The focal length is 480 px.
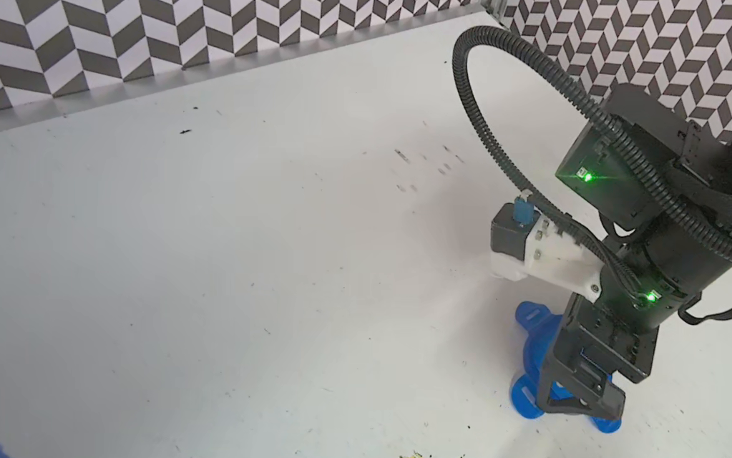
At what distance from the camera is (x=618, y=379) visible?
0.397 meters

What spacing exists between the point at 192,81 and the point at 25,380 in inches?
10.57

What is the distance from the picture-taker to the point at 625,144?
0.236 metres

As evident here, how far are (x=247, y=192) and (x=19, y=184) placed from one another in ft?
0.457

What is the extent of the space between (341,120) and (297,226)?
133 millimetres

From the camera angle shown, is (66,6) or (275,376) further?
(66,6)

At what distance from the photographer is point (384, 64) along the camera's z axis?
58.8 cm

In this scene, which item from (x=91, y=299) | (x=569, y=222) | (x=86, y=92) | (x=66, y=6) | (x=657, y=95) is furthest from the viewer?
(x=657, y=95)

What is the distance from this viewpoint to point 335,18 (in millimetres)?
600

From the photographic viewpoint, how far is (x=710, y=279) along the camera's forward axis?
25.4cm

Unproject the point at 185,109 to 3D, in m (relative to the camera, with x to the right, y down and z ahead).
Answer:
(-0.148, -0.101, 0.502)

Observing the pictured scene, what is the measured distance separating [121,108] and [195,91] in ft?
0.190

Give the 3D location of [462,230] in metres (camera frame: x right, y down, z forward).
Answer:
(0.097, 0.003, 0.470)

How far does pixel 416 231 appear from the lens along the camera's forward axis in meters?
0.462

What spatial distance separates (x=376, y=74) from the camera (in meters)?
0.575

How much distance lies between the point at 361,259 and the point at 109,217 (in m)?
0.179

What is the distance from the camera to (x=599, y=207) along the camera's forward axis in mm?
276

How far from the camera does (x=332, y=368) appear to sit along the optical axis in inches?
15.08

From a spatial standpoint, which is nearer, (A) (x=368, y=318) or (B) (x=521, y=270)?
(B) (x=521, y=270)

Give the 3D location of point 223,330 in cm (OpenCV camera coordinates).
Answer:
(-9.0, 6.7, 39.2)

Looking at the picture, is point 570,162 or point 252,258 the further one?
point 252,258

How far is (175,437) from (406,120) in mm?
337

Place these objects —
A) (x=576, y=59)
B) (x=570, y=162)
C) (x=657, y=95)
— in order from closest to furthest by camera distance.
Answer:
(x=570, y=162)
(x=657, y=95)
(x=576, y=59)
